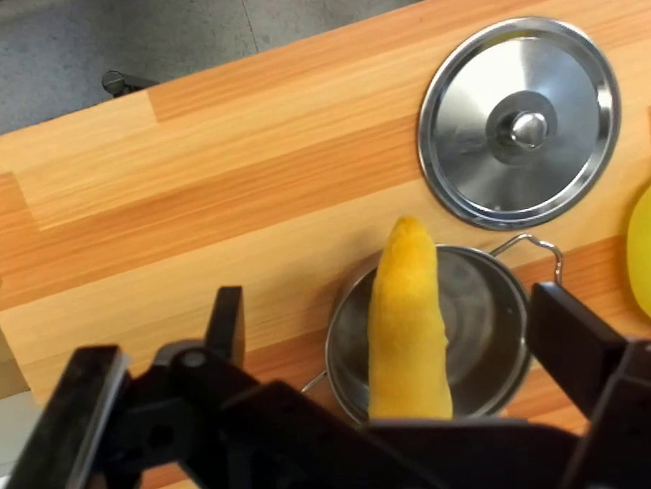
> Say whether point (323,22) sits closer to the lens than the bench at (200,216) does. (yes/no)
No
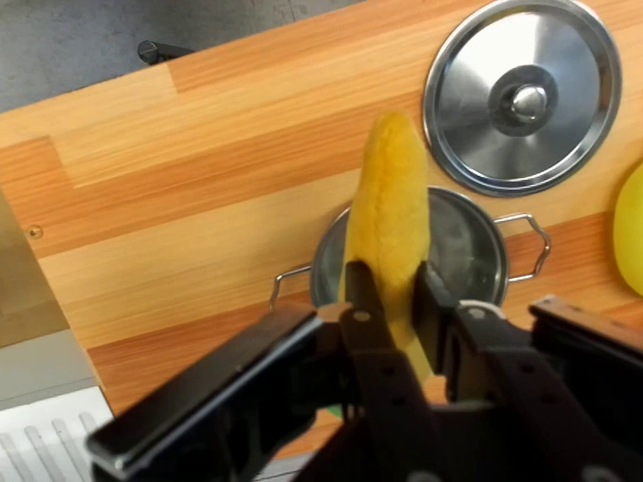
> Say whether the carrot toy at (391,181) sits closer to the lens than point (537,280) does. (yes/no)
Yes
